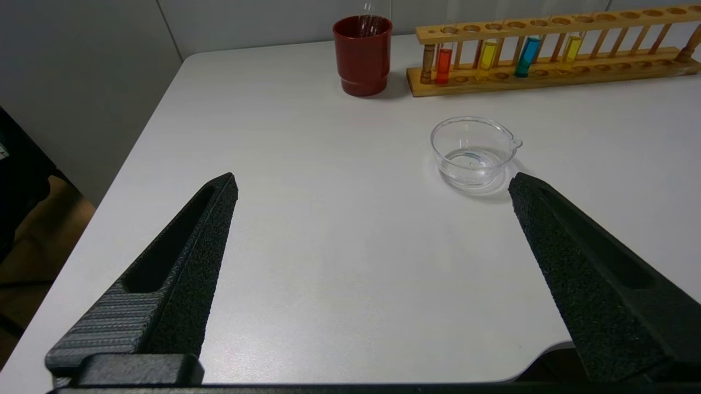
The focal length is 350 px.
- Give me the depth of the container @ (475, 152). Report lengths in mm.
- 414 millimeters
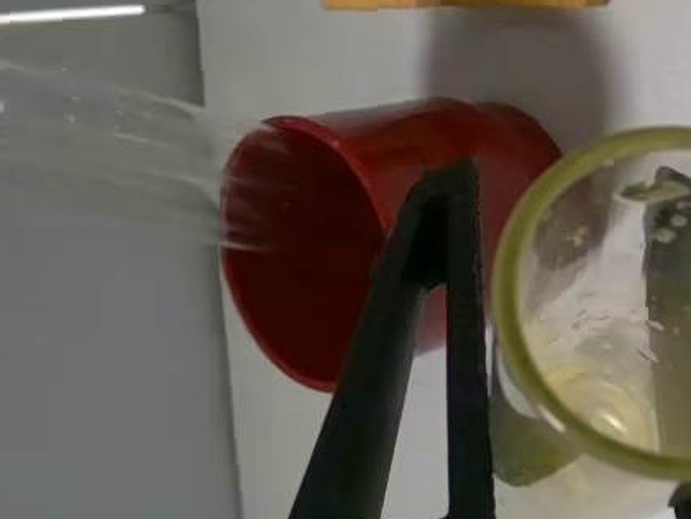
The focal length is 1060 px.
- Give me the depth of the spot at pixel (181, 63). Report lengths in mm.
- 484 millimeters
